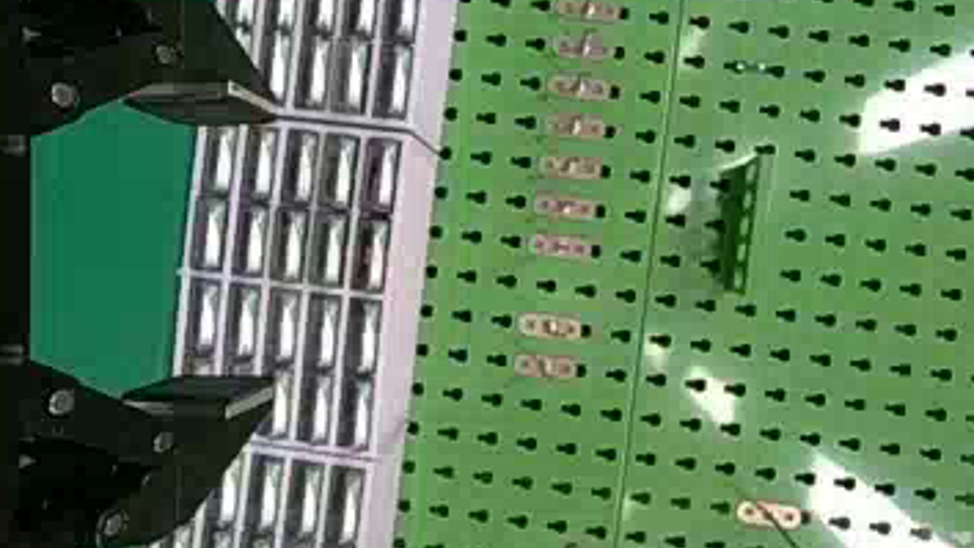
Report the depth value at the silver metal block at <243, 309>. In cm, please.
60.1 cm

